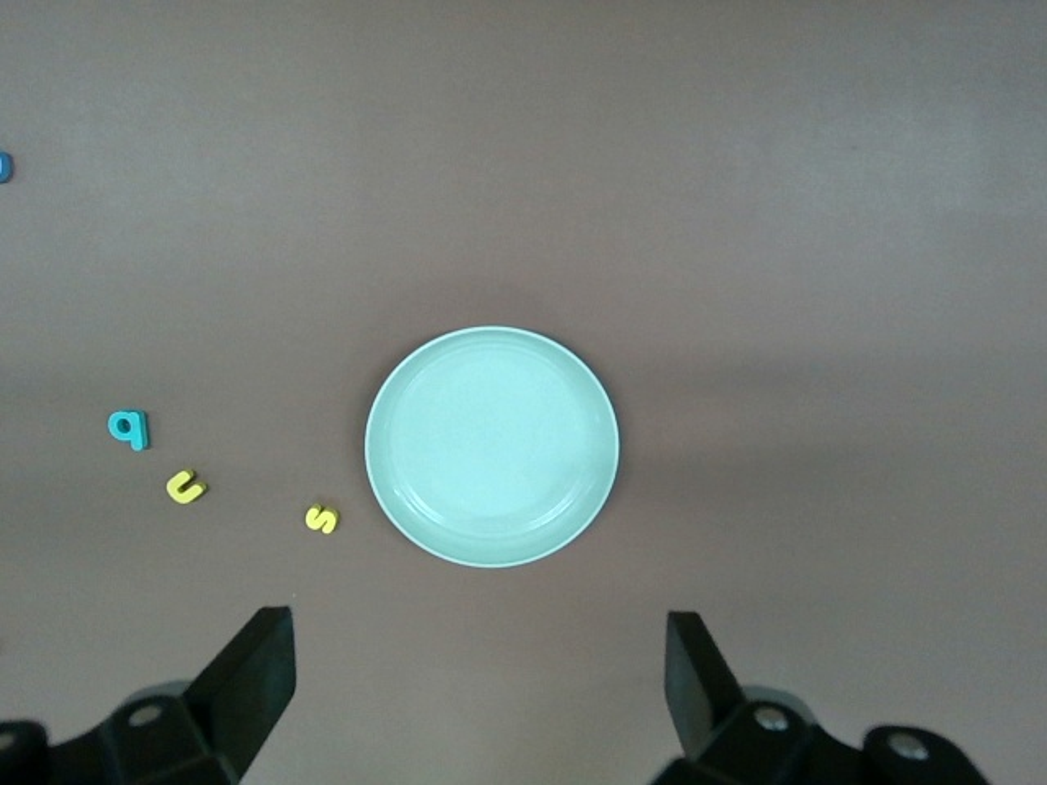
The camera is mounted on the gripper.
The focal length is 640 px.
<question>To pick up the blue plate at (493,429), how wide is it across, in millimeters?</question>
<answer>Around 197 mm</answer>
